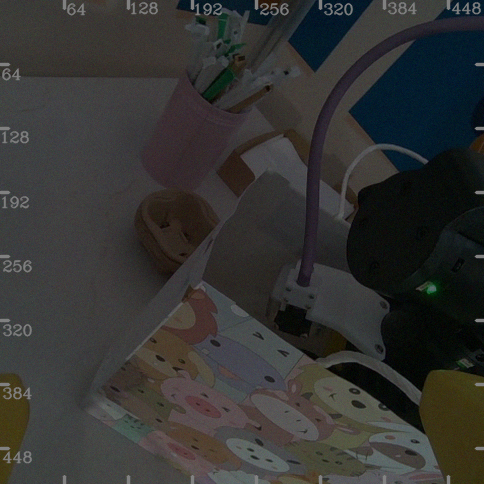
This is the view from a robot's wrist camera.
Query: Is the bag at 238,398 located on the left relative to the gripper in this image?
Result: no
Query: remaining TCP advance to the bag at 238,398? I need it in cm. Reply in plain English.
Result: 11.2 cm ahead.
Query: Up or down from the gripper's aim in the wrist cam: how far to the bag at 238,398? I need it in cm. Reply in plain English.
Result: Move 12.2 cm down.
